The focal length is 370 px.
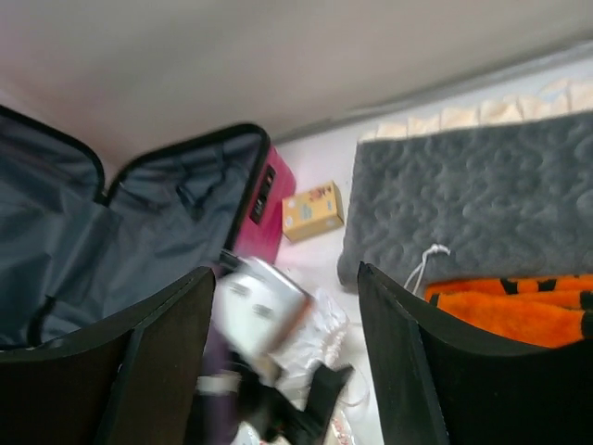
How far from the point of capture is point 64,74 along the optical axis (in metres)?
0.722

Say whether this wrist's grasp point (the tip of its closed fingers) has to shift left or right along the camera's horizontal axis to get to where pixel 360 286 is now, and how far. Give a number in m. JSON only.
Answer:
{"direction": "right", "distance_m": 0.030}

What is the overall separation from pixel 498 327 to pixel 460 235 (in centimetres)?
10.3

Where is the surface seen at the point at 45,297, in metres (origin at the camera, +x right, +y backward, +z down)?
(-0.461, -0.661, 0.131)

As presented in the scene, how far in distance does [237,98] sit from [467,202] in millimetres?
482

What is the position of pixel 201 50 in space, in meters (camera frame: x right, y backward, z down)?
(-0.168, -0.632, -0.304)

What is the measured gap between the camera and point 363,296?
139mm

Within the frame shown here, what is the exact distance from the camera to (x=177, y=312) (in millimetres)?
105

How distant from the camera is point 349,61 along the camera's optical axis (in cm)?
60.7

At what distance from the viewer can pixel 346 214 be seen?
54.5 centimetres

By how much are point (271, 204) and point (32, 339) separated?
1.538ft

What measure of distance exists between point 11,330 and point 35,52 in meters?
0.516

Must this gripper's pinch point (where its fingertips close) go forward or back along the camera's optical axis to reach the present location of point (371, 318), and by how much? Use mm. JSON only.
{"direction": "back", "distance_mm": 25}

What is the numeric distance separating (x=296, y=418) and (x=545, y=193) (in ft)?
1.073

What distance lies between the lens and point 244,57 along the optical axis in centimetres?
63.1

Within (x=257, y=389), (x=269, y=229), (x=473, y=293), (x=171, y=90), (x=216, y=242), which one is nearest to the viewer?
(x=257, y=389)

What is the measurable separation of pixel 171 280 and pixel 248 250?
0.216 m

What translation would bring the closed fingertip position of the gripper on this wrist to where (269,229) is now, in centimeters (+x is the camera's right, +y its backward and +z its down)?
(-3.8, -40.4, -1.3)

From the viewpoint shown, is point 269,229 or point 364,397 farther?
point 269,229

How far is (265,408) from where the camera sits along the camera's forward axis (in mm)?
247

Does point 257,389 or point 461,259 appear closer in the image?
point 257,389

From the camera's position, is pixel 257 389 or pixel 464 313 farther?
pixel 464 313

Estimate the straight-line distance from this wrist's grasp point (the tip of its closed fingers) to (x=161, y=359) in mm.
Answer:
65

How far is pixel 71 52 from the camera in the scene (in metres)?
0.675

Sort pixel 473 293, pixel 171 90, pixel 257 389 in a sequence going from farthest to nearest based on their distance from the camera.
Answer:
pixel 171 90 > pixel 473 293 > pixel 257 389

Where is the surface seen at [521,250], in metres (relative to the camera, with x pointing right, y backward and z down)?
(0.216, -0.351, 0.025)

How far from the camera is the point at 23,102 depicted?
79.1 centimetres
